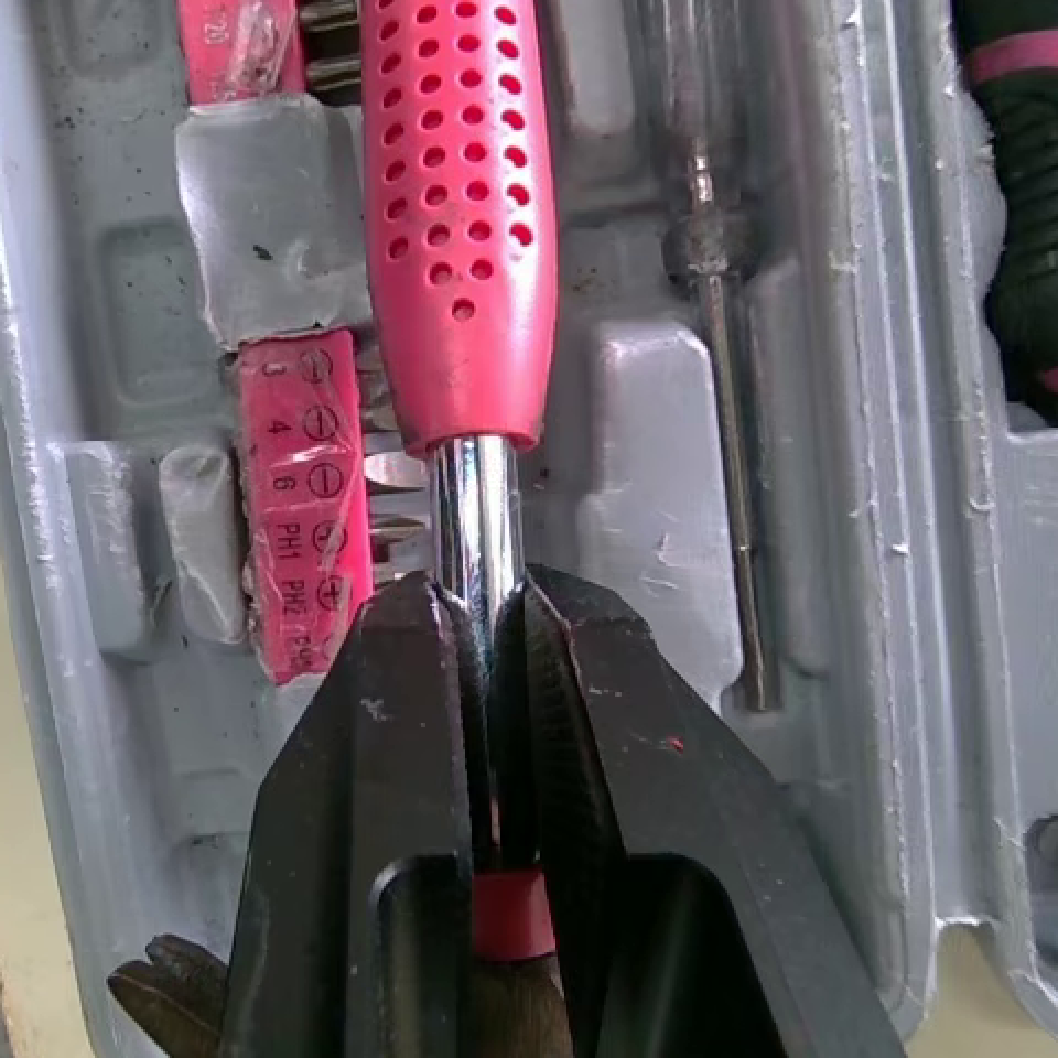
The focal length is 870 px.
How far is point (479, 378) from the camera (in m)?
0.094
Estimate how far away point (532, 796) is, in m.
0.088
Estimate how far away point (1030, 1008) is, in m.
0.119
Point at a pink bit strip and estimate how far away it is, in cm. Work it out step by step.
Location: (296, 532)
Opposite edges: (293, 335), (319, 671)
Size in the image = √((319 − 293)² + (671 − 335)²) = 337 px
True size ≈ 4.6 cm
Depth = focal length × true size / size in the image = 870 × 4.6 / 337 = 11.9 cm
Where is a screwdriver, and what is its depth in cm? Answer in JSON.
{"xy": [715, 331], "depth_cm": 11.7}
